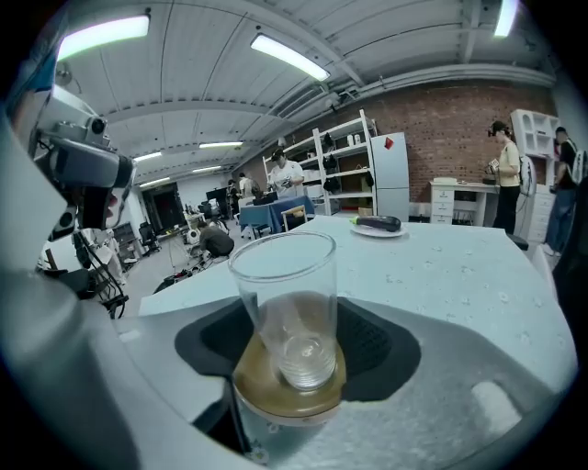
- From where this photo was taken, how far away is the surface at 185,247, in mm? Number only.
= 3325
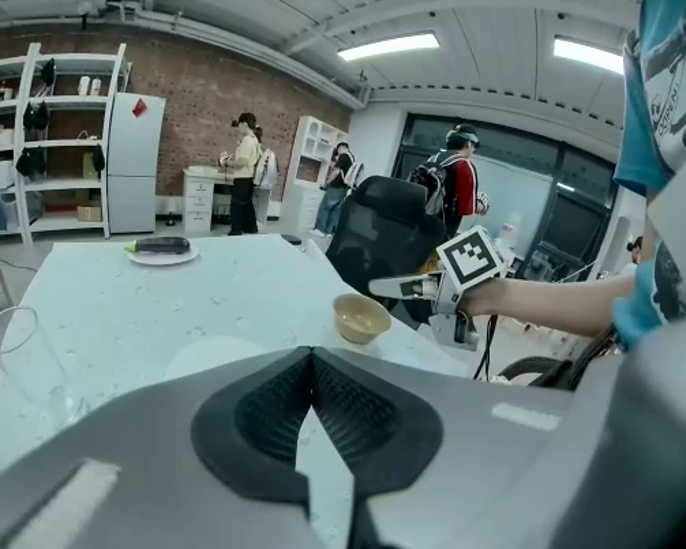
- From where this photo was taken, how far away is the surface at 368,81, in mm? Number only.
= 2721
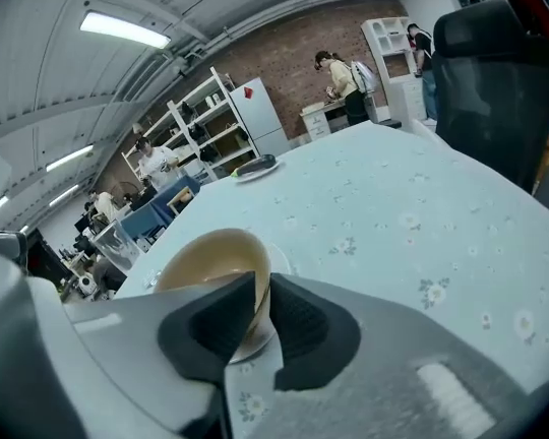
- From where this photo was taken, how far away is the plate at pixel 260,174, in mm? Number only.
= 417
